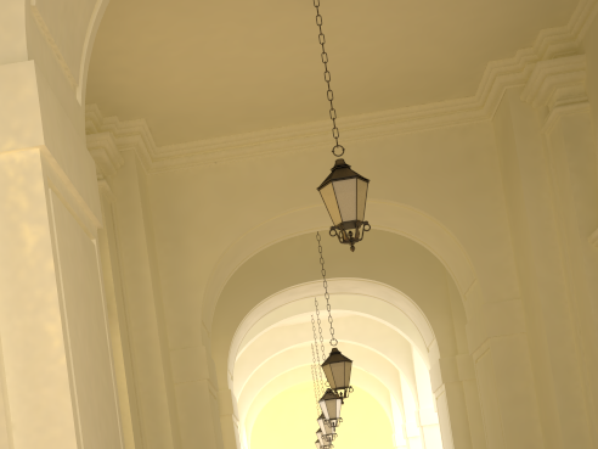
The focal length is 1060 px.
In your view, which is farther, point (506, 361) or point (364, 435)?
point (364, 435)

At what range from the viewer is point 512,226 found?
13747 millimetres

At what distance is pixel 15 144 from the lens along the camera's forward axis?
524 centimetres

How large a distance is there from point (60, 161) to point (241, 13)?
5782mm

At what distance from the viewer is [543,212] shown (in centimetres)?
1293

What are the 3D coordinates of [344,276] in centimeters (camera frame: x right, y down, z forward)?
(77, 89, 1840)

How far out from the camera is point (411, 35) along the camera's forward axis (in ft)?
40.0

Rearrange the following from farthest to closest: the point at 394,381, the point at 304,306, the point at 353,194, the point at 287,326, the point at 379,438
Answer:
the point at 379,438
the point at 394,381
the point at 287,326
the point at 304,306
the point at 353,194

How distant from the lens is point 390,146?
14.2m

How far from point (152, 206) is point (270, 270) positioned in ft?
15.5

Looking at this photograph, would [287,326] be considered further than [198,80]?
Yes

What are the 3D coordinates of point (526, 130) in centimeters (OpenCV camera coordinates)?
(266, -104, 1319)

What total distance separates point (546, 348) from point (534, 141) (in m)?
2.43

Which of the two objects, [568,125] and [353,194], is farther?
[568,125]

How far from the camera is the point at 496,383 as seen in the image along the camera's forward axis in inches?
528

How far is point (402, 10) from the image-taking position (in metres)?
11.6

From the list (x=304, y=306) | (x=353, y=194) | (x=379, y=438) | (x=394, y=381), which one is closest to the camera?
(x=353, y=194)

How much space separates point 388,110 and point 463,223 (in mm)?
1713

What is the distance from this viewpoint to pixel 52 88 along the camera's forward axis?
5924 mm

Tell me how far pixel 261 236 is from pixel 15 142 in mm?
9520

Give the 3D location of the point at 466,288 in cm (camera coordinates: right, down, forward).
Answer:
(225, 88, 1465)

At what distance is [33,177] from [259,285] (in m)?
13.2

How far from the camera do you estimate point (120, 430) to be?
620cm
